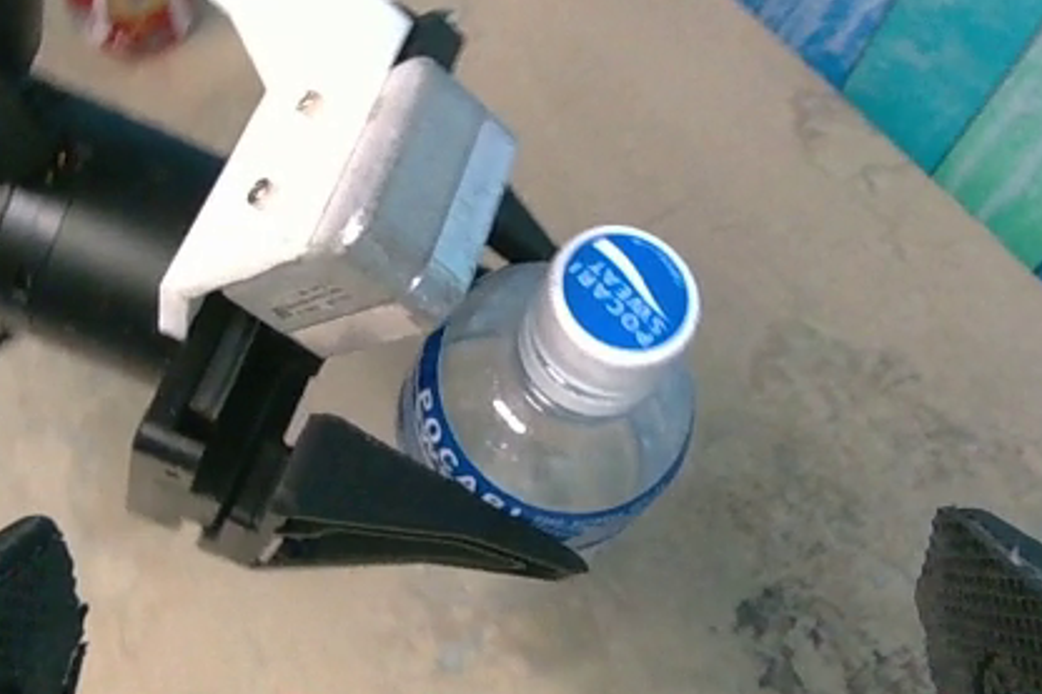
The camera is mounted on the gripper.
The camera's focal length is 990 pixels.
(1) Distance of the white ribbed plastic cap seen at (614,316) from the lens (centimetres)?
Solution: About 18 centimetres.
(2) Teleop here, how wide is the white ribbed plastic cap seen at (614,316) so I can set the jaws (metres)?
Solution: Somewhere near 0.03 metres.
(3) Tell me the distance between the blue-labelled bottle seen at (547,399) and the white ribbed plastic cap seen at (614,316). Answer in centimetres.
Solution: About 3 centimetres apart.
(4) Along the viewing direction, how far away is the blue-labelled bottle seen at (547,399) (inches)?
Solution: Its depth is about 8 inches.
